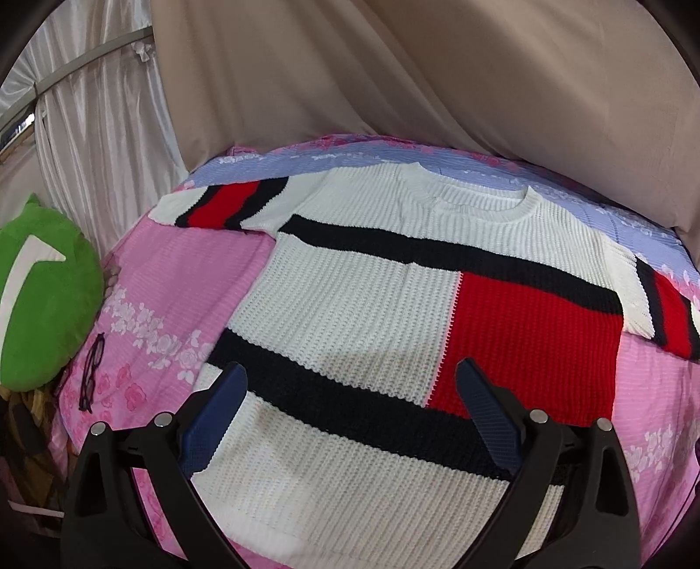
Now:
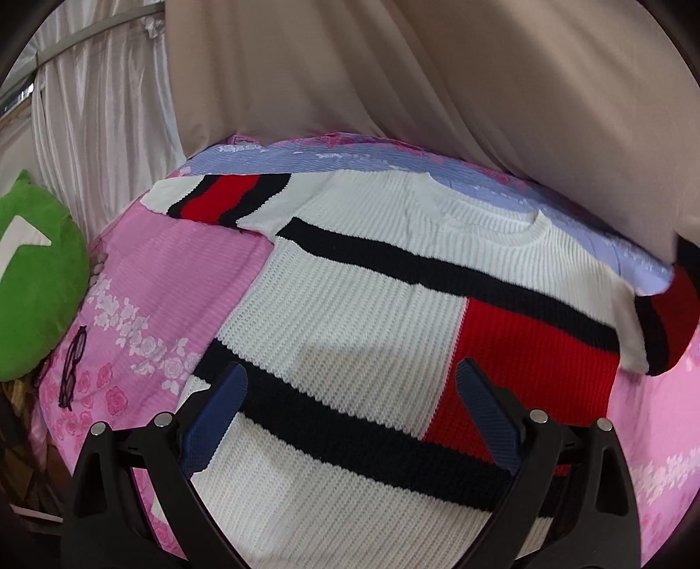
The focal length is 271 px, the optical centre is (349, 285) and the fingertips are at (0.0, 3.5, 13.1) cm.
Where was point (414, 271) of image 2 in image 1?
[408, 252]
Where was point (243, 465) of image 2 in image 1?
[255, 443]
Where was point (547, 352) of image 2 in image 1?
[546, 318]
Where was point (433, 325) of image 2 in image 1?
[429, 299]
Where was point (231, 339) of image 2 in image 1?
[240, 327]
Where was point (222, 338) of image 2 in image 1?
[232, 327]
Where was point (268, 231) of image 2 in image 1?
[270, 229]
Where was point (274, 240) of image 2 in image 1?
[276, 237]
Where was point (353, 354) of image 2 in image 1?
[354, 330]
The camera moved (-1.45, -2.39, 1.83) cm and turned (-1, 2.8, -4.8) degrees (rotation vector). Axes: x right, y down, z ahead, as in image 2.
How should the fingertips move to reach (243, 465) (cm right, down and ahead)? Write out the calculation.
Match in image 1: (255, 443)
Lens distortion: too large to triangulate
Depth by eye ≈ 17.8 cm
Right of the camera ≈ -8.9 cm
Down from the camera ≈ 15.3 cm
Offset = (right, down, depth) - fingertips = (-8.9, 15.3, 17.8) - (0.0, 3.5, 13.1) = (-8.9, 11.8, 4.7) cm
If I closed now, would that point be between the fingertips? no
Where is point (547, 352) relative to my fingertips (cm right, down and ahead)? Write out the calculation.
Match in image 1: (546, 318)
Lens distortion: too large to triangulate
Depth by eye ≈ 22.5 cm
Right of the camera ≈ 21.2 cm
Down from the camera ≈ 7.2 cm
Offset = (right, down, depth) - fingertips = (21.2, 7.2, 22.5) - (0.0, 3.5, 13.1) = (21.2, 3.7, 9.4) cm
If I closed now, would that point be between the fingertips? no
